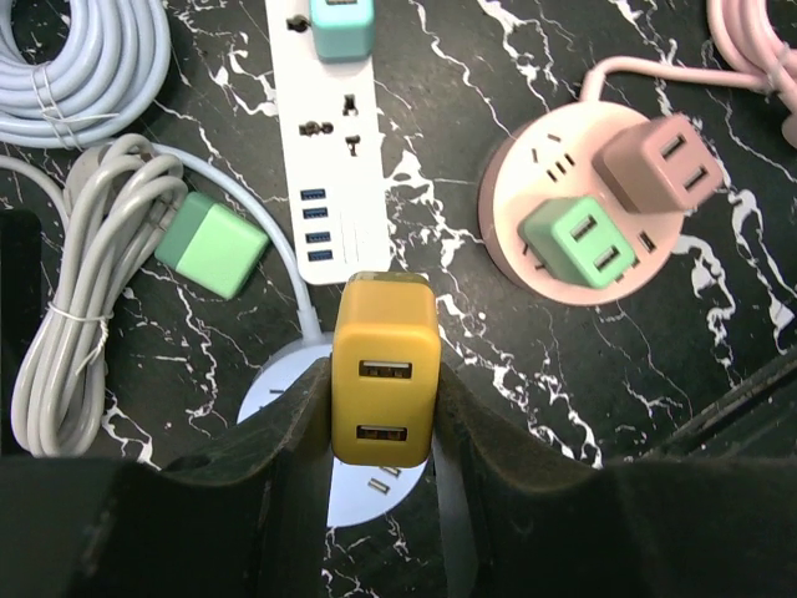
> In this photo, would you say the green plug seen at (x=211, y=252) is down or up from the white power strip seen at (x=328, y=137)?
Down.
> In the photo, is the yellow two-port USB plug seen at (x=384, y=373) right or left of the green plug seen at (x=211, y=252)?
Right.
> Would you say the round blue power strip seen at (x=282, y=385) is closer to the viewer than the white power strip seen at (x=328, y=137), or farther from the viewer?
Closer.
